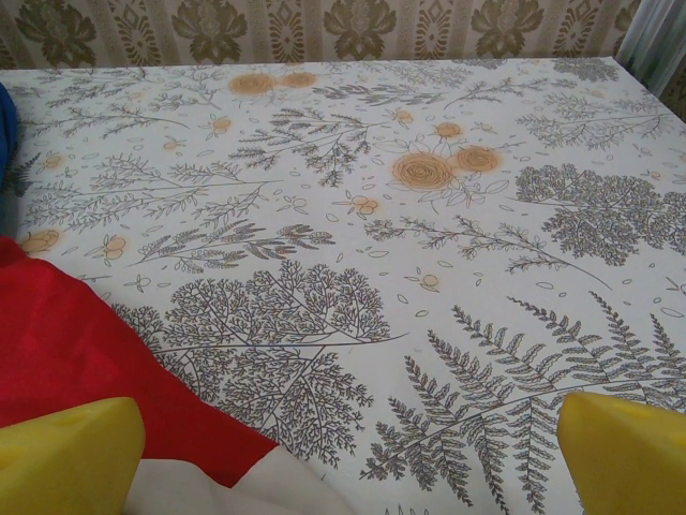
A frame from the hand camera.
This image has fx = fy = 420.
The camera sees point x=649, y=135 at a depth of 31.0 cm.
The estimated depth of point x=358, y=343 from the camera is 19.3 cm.
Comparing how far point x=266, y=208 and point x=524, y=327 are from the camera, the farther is point x=266, y=208.
